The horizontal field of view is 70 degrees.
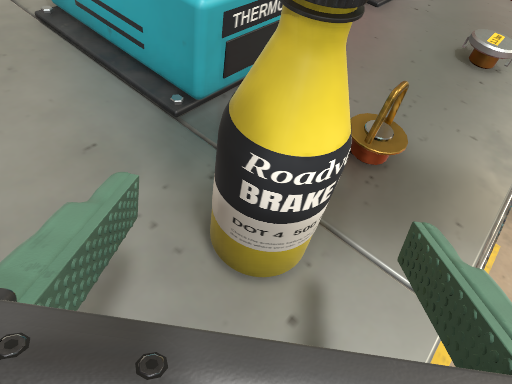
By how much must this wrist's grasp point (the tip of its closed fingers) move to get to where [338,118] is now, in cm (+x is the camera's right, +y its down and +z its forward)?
(2.9, -4.3, 0.9)

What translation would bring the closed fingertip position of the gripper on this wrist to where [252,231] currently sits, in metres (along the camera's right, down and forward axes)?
(-0.009, 0.010, 0.047)

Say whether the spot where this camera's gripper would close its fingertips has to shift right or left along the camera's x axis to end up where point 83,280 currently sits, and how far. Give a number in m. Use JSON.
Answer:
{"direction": "left", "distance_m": 0.056}

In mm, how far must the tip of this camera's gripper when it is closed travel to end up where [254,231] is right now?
49

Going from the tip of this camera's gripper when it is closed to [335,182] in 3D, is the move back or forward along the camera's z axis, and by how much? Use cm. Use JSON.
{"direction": "forward", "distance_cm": 3.4}

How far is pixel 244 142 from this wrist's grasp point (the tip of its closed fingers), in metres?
0.038

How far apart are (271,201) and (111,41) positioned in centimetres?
29.6

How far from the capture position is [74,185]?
0.267 metres

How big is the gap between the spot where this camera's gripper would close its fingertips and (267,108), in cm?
4.6

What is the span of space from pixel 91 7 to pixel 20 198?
0.218m

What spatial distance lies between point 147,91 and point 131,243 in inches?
6.32

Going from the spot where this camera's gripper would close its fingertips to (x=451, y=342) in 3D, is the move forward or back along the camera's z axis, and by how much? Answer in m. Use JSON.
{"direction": "back", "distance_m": 0.039}

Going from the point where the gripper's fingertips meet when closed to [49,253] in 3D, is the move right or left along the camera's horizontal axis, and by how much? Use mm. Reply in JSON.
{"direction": "left", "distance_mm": 59}

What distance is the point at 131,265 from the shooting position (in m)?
0.233

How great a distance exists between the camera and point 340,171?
18.1 cm

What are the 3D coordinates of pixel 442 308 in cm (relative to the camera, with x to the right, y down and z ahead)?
(6.1, 3.8, 12.1)

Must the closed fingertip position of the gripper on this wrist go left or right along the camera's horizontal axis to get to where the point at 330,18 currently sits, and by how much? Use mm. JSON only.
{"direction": "right", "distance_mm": 19}

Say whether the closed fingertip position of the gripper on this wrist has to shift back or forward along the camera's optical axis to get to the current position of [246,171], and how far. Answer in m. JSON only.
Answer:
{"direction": "forward", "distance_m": 0.019}

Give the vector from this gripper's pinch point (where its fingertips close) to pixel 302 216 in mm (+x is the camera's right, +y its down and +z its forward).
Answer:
(17, 2, 39)

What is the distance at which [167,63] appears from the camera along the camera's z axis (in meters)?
0.332
